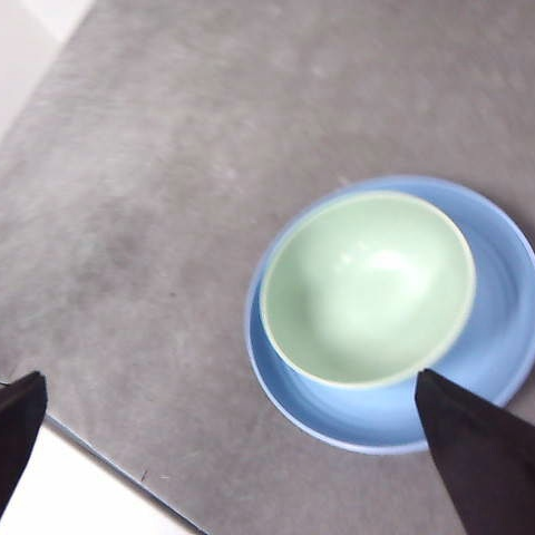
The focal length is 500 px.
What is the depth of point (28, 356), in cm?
53.8
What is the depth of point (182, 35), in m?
0.656
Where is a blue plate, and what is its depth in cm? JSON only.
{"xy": [490, 359], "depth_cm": 31.7}
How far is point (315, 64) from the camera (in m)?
0.508
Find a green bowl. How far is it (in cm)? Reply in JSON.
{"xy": [369, 283], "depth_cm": 37.8}
